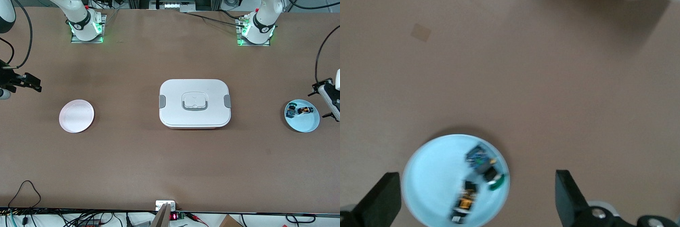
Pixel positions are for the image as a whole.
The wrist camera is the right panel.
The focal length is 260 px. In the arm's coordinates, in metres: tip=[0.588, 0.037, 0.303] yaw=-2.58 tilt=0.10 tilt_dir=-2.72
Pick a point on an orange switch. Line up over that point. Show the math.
Orange switch: at (464, 203)
Going straight down, the gripper lands at: (473, 94)
Offset right in the image ≈ -0.021 m
Offset up in the image ≈ -0.186 m
Image right, in the arm's axes = (cos(yaw), sin(yaw)) = (cos(-2.58), sin(-2.58)) = (-0.846, -0.533)
Image up, in the arm's axes = (-sin(yaw), cos(yaw)) = (0.533, -0.846)
Move = offset right × image right + offset up × image up = -0.021 × (-0.846, -0.533) + (-0.186) × (0.533, -0.846) = (-0.081, 0.169) m
New position = tip + move = (0.588, 0.037) + (-0.081, 0.169) = (0.507, 0.206) m
Distance to move = √((-0.081)² + 0.169²) = 0.187 m
Lined up before moving (within 0.02 m)? 0.187 ≥ 0.02, so no
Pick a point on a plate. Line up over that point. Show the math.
Plate: at (430, 182)
Going straight down, the gripper lands at: (473, 94)
Offset right in the image ≈ -0.085 m
Offset up in the image ≈ -0.159 m
Image right, in the arm's axes = (cos(yaw), sin(yaw)) = (cos(-2.58), sin(-2.58)) = (-0.846, -0.533)
Image up, in the arm's axes = (-sin(yaw), cos(yaw)) = (0.533, -0.846)
Move = offset right × image right + offset up × image up = -0.085 × (-0.846, -0.533) + (-0.159) × (0.533, -0.846) = (-0.013, 0.180) m
New position = tip + move = (0.588, 0.037) + (-0.013, 0.180) = (0.575, 0.217) m
Distance to move = √((-0.013)² + 0.180²) = 0.180 m
Lined up before moving (within 0.02 m)? 0.180 ≥ 0.02, so no
